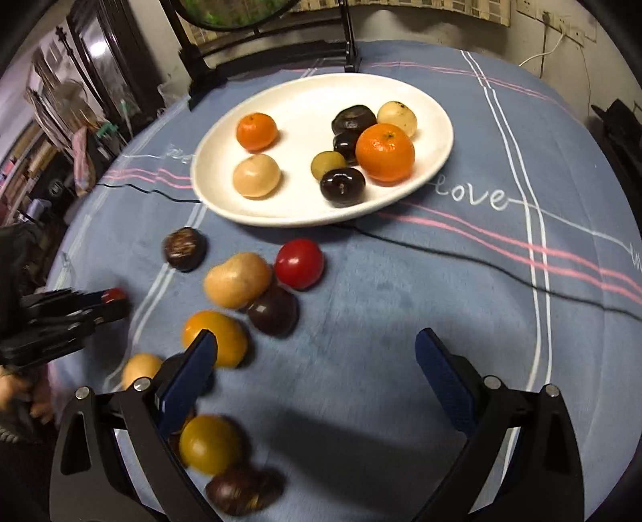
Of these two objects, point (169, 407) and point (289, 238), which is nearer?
point (169, 407)

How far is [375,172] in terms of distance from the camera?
6.68 inches

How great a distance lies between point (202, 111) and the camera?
0.367m

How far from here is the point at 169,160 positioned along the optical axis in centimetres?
28.9

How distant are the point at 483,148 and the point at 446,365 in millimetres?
218

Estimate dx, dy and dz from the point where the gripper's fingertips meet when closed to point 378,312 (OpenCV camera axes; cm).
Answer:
(3.6, -0.6, 1.7)

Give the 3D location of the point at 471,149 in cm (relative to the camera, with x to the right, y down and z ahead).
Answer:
(14.9, -11.0, 18.8)

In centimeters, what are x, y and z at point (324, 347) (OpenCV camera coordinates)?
(0.4, 5.1, 14.3)

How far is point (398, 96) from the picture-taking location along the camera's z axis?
224 millimetres

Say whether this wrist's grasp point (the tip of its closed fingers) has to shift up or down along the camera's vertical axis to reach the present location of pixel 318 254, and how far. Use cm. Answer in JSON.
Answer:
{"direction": "up", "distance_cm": 4.2}

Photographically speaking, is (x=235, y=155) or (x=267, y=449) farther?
(x=235, y=155)

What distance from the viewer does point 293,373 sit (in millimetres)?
138

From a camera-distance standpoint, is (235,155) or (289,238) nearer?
(289,238)

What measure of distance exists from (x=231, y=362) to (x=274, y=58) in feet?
1.671

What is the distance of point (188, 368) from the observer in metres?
0.080

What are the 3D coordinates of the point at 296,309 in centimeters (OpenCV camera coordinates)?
(-1.3, 2.9, 14.9)

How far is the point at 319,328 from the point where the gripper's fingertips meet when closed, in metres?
0.021

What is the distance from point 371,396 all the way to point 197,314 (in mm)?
116

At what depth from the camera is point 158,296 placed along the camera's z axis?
19.1 centimetres

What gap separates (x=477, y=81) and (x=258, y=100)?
12.94 inches

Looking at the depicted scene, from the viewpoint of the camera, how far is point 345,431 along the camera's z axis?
115 millimetres

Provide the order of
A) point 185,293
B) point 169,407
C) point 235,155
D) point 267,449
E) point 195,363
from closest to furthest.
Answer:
point 169,407 → point 195,363 → point 267,449 → point 185,293 → point 235,155

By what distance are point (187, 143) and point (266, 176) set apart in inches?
9.03

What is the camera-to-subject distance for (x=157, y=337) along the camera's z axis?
0.555 ft

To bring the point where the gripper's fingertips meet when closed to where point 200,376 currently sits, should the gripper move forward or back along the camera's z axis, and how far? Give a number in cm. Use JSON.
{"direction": "back", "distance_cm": 4.1}

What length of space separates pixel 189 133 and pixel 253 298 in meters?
0.345

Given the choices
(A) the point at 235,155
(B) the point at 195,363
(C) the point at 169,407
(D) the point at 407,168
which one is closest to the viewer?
(C) the point at 169,407
